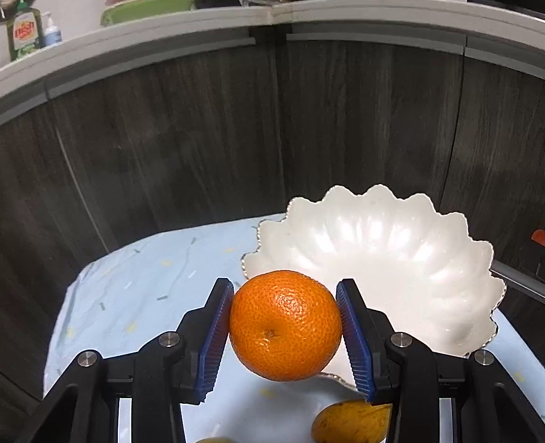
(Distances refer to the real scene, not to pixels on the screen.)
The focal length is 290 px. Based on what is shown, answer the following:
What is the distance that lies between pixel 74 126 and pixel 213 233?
0.28 m

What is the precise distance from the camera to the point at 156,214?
0.51 metres

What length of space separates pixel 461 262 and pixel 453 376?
29.8cm

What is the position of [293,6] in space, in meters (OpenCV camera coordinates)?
(0.034, -0.390, 0.415)

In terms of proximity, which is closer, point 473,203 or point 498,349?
point 498,349

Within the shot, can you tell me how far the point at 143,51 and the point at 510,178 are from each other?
594mm

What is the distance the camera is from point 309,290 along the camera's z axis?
0.10 m

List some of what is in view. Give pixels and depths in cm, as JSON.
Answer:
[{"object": "yellow mango", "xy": [351, 425], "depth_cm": 18.1}, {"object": "light blue cloth", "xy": [133, 296], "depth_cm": 34.7}, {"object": "white scalloped bowl", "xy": [405, 249], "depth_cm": 35.7}]

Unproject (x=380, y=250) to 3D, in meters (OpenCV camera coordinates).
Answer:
(0.146, 0.040, 0.370)

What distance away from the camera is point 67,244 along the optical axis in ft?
1.32

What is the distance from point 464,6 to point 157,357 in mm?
440

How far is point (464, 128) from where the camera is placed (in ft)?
1.10

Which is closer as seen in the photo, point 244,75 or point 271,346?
point 271,346

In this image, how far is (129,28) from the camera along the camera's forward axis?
1.029ft

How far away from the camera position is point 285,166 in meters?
0.69

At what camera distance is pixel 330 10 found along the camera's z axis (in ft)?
1.22

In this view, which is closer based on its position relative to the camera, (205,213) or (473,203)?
(473,203)

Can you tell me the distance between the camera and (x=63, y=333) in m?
0.29
